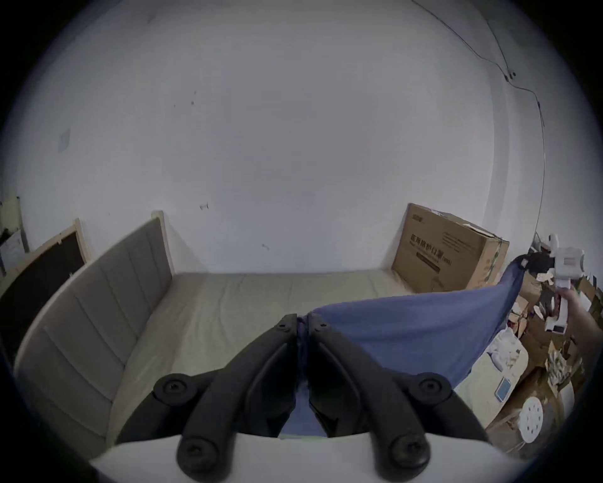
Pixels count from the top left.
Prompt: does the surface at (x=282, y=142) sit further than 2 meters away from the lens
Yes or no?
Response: No

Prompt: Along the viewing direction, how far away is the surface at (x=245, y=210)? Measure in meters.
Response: 0.884 meters

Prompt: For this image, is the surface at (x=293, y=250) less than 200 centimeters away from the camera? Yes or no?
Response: Yes

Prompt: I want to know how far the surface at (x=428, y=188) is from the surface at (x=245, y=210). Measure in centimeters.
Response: 122.1 centimeters

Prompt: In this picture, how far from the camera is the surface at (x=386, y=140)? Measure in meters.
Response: 0.852 meters

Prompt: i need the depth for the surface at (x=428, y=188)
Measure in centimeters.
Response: 102.8 centimeters

